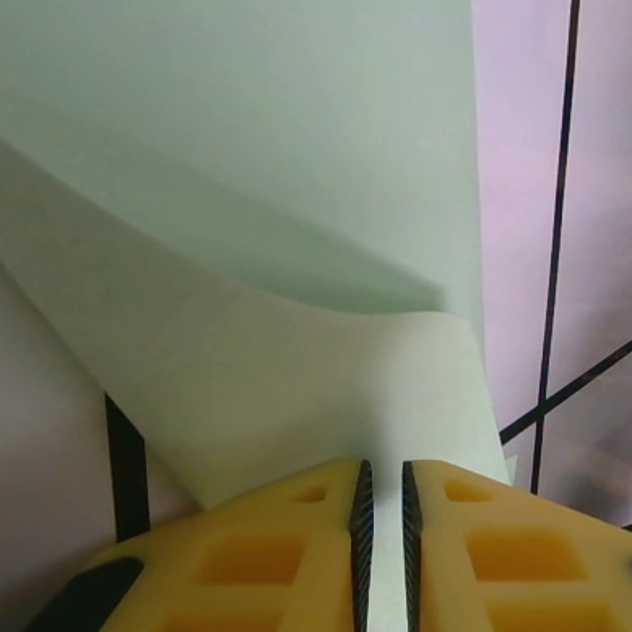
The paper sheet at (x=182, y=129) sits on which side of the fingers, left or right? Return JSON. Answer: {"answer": "left"}
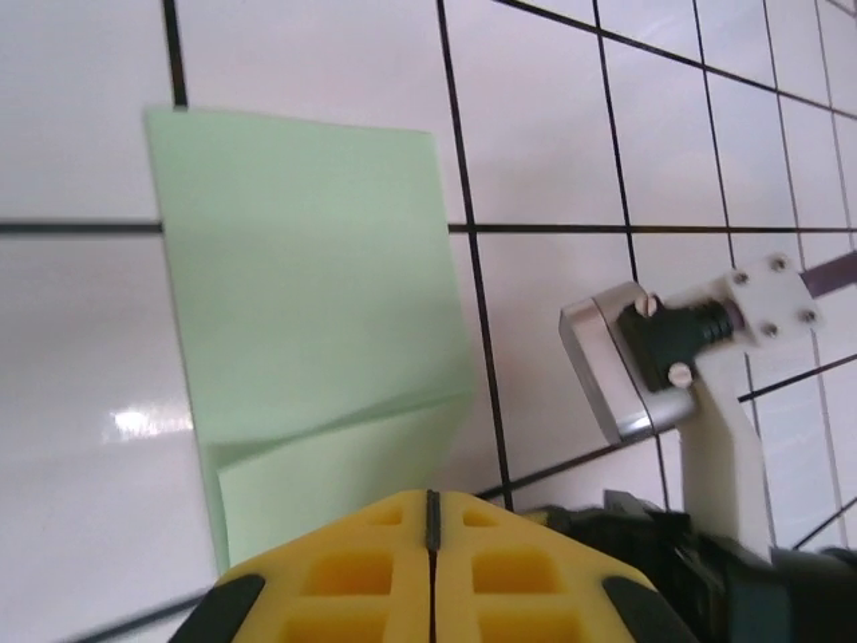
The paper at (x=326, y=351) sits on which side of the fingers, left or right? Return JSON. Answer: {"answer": "left"}
